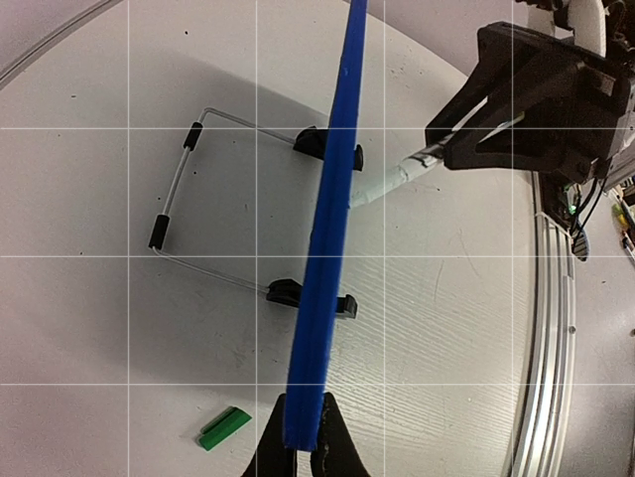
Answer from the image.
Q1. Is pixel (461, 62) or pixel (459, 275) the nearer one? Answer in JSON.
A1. {"answer": "pixel (459, 275)"}

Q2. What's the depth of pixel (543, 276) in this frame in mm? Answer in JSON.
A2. {"answer_mm": 391}

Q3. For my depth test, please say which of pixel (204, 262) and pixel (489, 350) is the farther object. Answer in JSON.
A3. {"answer": "pixel (489, 350)"}

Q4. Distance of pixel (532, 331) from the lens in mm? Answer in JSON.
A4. {"answer_mm": 354}

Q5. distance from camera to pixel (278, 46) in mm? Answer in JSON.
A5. {"answer_mm": 406}

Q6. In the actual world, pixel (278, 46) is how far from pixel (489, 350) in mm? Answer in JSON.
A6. {"answer_mm": 457}

